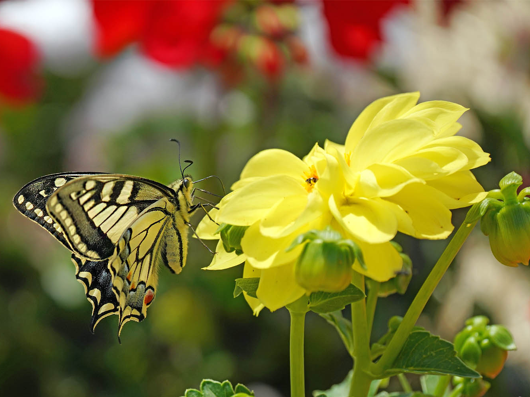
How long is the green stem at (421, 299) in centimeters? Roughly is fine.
approx. 5 centimetres

